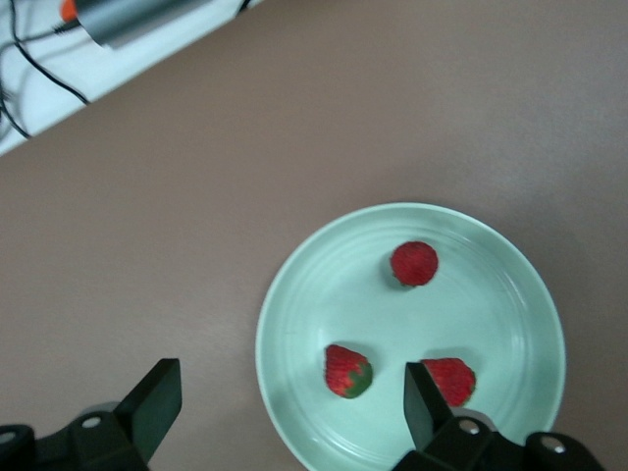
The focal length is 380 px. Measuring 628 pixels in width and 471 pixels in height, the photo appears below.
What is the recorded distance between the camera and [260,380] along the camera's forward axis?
0.252 meters

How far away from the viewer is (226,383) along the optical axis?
0.283 meters

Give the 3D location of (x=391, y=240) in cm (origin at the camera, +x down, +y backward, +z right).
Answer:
(0.1, -27.0, 5.2)

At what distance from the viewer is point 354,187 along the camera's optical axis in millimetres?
285

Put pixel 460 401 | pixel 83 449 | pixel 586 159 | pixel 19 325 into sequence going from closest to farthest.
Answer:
1. pixel 83 449
2. pixel 460 401
3. pixel 586 159
4. pixel 19 325

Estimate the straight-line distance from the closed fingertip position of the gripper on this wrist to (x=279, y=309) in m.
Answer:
0.103

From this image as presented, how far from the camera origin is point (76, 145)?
308 millimetres

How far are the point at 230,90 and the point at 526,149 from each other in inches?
9.02

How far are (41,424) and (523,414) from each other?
354 millimetres

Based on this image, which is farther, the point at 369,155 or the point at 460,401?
the point at 369,155

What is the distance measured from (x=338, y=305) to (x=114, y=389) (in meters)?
0.184

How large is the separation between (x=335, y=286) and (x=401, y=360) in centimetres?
7.1

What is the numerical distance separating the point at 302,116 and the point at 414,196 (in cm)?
10.5

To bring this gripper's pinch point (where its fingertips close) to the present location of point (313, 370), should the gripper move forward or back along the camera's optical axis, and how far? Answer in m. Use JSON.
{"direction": "forward", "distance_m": 0.108}

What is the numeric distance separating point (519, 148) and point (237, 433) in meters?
0.295

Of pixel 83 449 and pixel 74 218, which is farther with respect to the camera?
pixel 74 218

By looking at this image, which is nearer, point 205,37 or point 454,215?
point 454,215

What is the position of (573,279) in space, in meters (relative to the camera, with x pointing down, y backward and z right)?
(0.028, -0.267, 0.182)

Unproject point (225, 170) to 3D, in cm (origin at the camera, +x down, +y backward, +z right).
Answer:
(-5.4, -29.5, -7.1)

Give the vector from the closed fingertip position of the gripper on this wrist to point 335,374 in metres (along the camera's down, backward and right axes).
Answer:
(0.026, -0.084, 0.022)

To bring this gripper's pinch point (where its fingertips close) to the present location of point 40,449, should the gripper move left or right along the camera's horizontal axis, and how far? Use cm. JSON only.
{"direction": "left", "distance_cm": 6.2}

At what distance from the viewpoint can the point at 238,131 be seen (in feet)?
0.973

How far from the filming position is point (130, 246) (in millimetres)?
297

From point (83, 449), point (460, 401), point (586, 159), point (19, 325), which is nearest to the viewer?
point (83, 449)

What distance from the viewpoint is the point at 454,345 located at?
266 millimetres

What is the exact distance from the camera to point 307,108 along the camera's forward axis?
29.3 centimetres

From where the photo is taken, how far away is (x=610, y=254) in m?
0.266
